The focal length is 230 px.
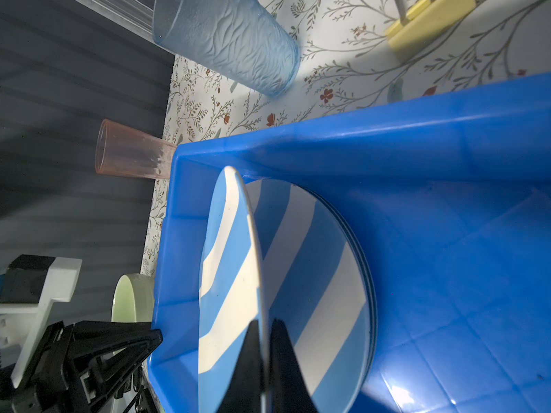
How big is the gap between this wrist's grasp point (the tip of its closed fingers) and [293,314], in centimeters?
10.7

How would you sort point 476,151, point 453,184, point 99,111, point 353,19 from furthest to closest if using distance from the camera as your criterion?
point 99,111 > point 353,19 > point 453,184 > point 476,151

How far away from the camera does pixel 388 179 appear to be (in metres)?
0.183

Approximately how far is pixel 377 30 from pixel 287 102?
0.109 meters

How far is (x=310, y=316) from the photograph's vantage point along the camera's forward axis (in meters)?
0.183

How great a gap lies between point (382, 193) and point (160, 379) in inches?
10.91

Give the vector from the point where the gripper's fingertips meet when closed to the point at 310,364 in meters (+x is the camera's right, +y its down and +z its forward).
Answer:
(0.030, 0.063, 0.082)

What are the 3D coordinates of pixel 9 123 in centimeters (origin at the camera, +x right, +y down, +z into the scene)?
(-50.6, -14.8, 42.0)

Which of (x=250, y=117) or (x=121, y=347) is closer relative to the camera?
(x=121, y=347)

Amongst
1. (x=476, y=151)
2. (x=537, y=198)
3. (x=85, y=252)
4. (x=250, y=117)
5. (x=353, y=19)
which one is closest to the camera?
(x=476, y=151)

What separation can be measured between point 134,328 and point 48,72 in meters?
0.518

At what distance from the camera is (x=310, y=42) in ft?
0.850

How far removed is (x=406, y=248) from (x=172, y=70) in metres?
0.609

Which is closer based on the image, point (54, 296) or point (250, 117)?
point (54, 296)

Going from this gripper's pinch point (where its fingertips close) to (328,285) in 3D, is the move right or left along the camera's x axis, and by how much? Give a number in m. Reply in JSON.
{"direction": "right", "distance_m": 0.043}

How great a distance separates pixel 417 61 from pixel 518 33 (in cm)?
5.4

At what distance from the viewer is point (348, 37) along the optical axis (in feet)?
0.741

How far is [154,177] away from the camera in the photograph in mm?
420

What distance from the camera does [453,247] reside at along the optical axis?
15.5 cm

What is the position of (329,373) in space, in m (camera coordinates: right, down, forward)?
(0.037, 0.109, 0.165)

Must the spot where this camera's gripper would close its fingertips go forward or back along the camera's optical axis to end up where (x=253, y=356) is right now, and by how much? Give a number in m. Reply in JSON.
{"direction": "back", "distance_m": 0.022}

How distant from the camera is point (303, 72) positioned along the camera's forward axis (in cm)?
26.3

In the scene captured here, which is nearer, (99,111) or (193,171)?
(193,171)

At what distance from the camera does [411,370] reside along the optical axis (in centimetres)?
16.6

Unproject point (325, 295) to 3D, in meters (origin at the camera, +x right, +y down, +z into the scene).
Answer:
(0.036, 0.062, 0.175)

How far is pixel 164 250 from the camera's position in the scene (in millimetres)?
250

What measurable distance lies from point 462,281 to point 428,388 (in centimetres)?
7.1
